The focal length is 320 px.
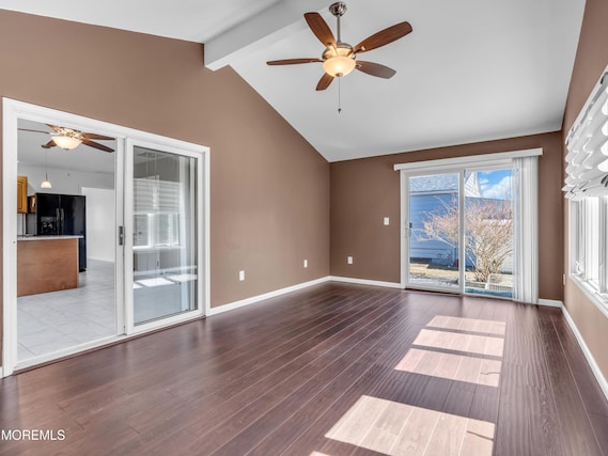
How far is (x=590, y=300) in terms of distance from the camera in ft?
8.28

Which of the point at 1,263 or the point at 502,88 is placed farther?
the point at 502,88

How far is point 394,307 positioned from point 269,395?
2599 mm

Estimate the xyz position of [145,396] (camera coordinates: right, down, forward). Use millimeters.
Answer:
(-1012, 1080, 2023)

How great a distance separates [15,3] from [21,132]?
4.30 metres

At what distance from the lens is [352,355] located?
8.79 ft

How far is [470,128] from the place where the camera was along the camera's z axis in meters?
4.48

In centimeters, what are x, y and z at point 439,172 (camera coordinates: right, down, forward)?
(216, -88, 509)

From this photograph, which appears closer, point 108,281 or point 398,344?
point 398,344

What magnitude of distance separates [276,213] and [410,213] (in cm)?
228

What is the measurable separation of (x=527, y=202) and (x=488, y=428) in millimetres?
3623

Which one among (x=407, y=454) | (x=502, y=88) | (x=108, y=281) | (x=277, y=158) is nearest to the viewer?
(x=407, y=454)

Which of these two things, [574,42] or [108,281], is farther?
[108,281]

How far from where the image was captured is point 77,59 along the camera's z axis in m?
2.65

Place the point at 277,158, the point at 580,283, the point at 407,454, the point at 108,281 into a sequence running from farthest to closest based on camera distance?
the point at 108,281, the point at 277,158, the point at 580,283, the point at 407,454

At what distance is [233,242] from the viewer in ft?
13.6

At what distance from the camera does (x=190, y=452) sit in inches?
60.1

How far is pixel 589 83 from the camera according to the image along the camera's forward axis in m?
2.57

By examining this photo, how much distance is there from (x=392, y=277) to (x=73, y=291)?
5310mm

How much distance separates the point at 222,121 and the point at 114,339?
8.89 feet

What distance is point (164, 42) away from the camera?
3.29m

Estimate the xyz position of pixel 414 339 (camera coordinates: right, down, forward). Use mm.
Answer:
(1056, 1067, 3070)

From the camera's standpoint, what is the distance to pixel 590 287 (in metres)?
2.62
